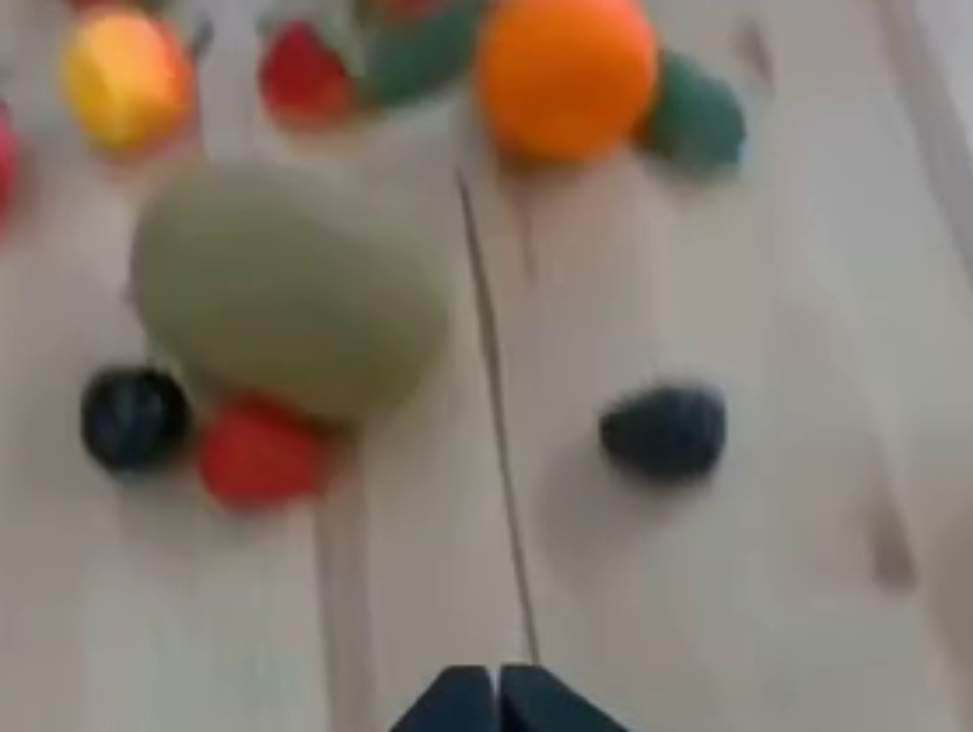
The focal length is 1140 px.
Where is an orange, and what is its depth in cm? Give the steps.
Pixel: (568, 43)
Edge pixels: (477, 64), (656, 64)
Size in pixels = 656 - 477 = 179 px
Actual size: about 4.1 cm
Distance = focal length * actual size / size in pixels = 1140 * 4.1 / 179 = 26.1 cm
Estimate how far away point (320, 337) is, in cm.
23.3
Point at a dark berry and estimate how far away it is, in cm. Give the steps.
Pixel: (663, 432)
Edge pixels: (600, 432), (726, 432)
Size in pixels = 726 - 600 = 126 px
Actual size: about 2.7 cm
Distance = focal length * actual size / size in pixels = 1140 * 2.7 / 126 = 24.4 cm
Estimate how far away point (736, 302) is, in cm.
27.5
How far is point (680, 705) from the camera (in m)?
0.240
